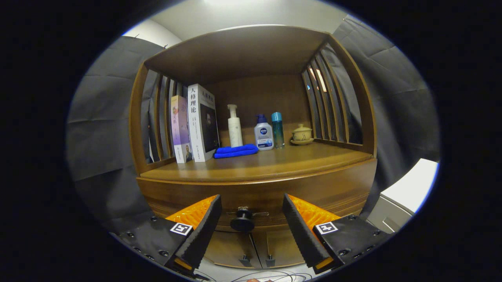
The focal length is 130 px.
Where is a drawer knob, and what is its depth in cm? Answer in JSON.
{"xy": [242, 221], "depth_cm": 15.8}
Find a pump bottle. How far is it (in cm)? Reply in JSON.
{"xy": [234, 127], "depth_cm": 43.3}
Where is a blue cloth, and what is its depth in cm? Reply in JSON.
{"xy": [235, 151], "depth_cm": 38.0}
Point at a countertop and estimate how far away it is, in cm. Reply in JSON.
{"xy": [274, 161], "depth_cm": 27.8}
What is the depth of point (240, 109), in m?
0.530
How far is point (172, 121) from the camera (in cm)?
32.6
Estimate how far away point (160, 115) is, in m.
0.320
